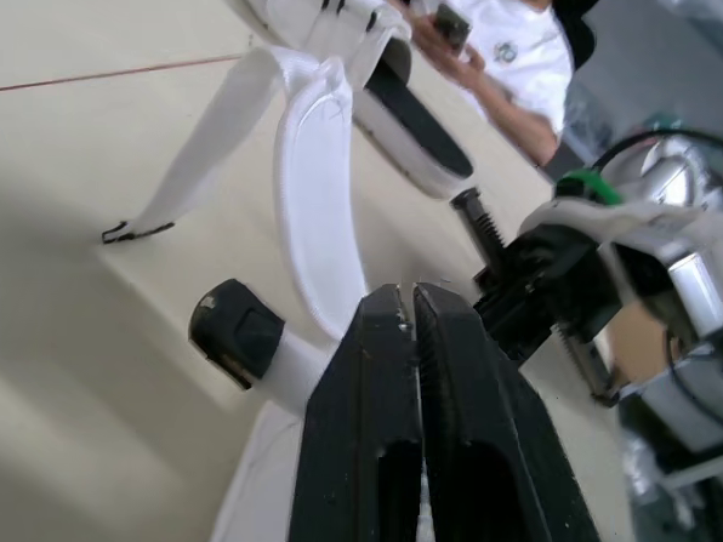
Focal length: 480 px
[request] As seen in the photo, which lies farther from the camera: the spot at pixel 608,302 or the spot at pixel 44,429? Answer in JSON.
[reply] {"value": "spot at pixel 608,302"}
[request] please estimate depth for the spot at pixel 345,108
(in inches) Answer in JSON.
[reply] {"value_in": 5.5}
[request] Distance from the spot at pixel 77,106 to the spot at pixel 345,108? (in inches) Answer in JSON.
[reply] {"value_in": 5.7}
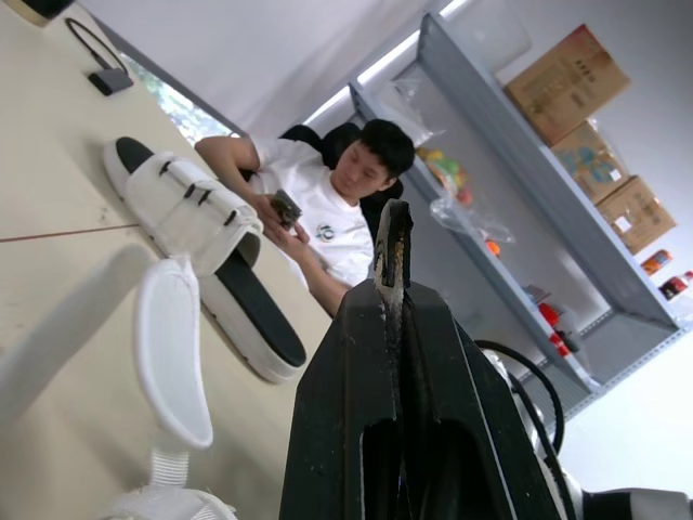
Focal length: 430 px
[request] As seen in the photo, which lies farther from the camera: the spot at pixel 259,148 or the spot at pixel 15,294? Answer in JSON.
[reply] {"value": "spot at pixel 259,148"}
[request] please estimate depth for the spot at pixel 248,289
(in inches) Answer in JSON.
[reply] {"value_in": 15.1}
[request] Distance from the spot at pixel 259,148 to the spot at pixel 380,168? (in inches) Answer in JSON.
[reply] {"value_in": 13.6}
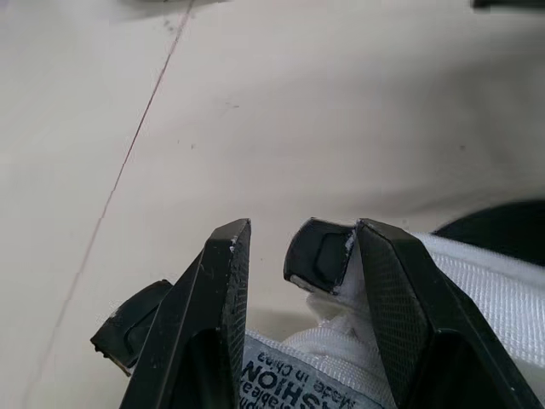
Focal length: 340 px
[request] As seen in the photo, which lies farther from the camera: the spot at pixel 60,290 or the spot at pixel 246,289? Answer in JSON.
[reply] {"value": "spot at pixel 60,290"}
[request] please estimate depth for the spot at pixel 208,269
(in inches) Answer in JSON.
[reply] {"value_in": 2.8}
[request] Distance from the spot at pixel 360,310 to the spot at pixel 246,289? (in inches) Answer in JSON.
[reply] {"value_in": 1.3}
